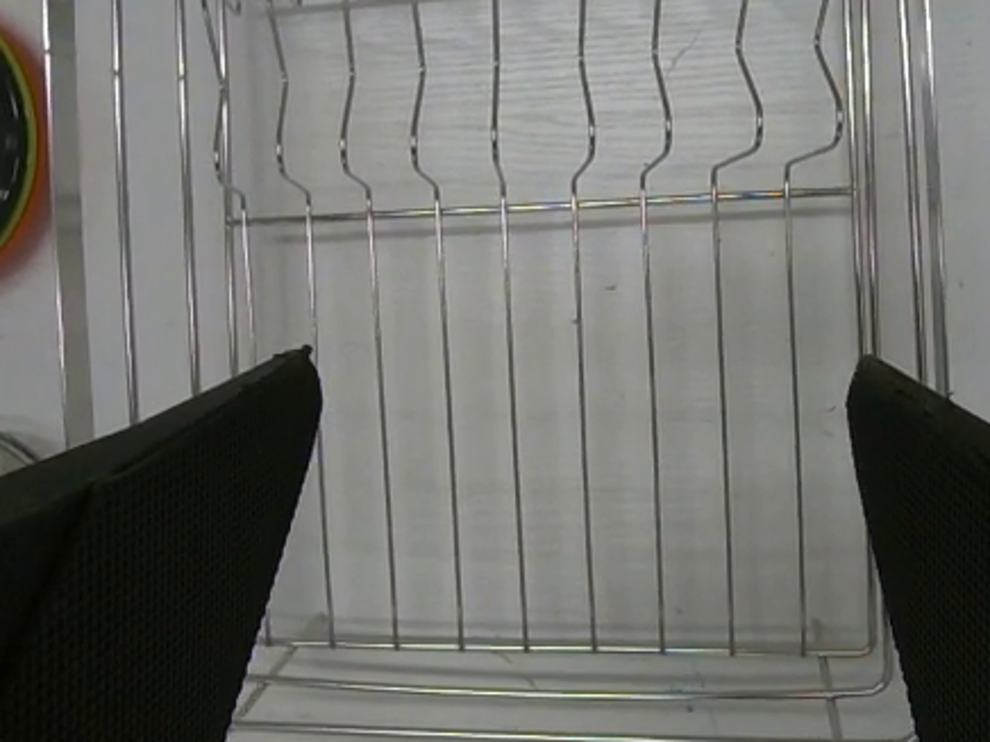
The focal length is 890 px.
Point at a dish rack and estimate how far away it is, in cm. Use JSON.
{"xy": [493, 48], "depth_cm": 40.8}
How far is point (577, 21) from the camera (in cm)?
40.2
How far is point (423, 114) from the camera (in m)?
0.414
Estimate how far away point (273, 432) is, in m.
0.130
